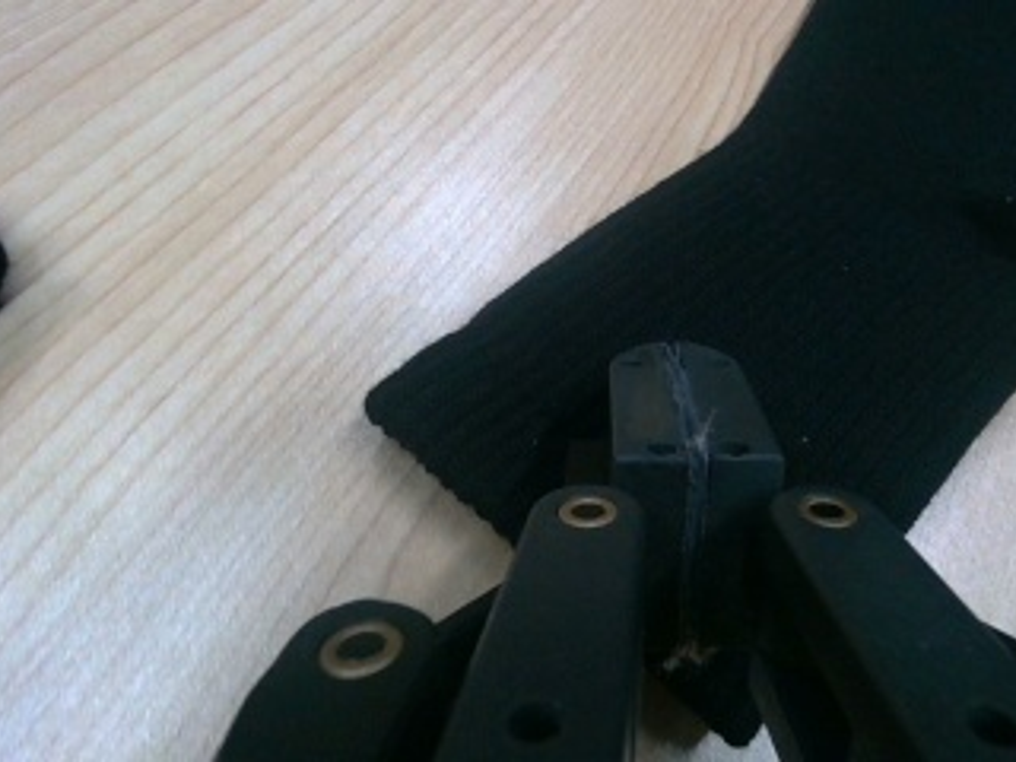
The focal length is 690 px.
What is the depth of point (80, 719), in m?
0.087
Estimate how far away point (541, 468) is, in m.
0.091
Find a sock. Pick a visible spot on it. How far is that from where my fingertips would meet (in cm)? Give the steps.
Where the fingertips would meet: pixel (662, 427), depth ≈ 11.4 cm
Sock: pixel (896, 246), depth ≈ 12.4 cm
Forward = object depth − fingertip depth = 12.4 − 11.4 = 1.0 cm
Right of the fingertips ≈ 4.3 cm
Down from the fingertips ≈ -3.2 cm
Distance = √(forward² + right² + down²) = √(1.0² + 4.3² + (-3.2)²) = 5.5 cm
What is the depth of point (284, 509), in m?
0.102
